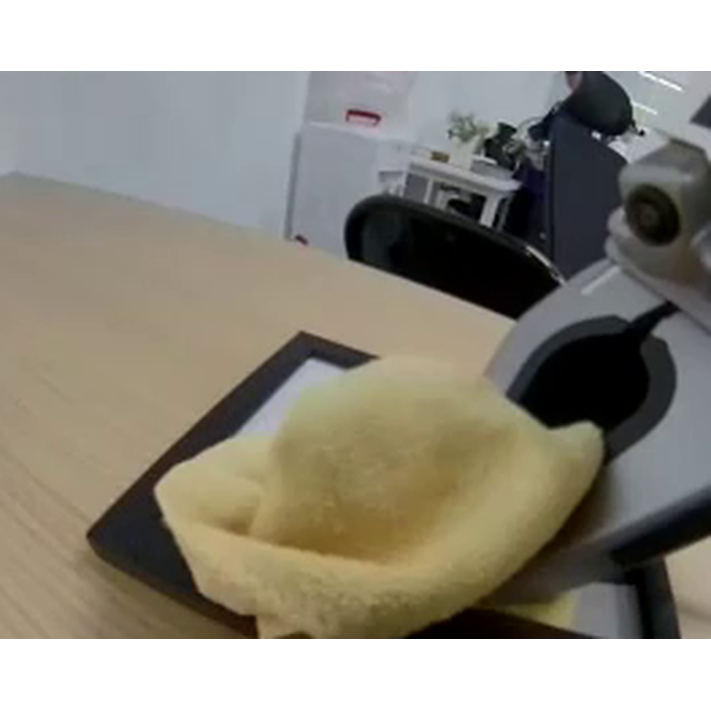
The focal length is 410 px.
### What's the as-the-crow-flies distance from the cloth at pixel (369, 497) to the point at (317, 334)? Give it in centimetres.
19.1

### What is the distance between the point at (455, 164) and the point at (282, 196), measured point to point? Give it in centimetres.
111.5

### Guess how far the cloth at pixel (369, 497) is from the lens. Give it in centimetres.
7.9

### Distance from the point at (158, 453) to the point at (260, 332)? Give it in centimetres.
11.1

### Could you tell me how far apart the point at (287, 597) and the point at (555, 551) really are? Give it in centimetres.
6.3

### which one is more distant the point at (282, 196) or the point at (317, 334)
point at (282, 196)

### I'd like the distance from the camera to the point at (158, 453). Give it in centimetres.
16.3

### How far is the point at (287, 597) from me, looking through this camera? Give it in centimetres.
6.4

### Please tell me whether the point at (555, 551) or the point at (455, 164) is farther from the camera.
point at (455, 164)

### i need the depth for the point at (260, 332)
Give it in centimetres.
25.7

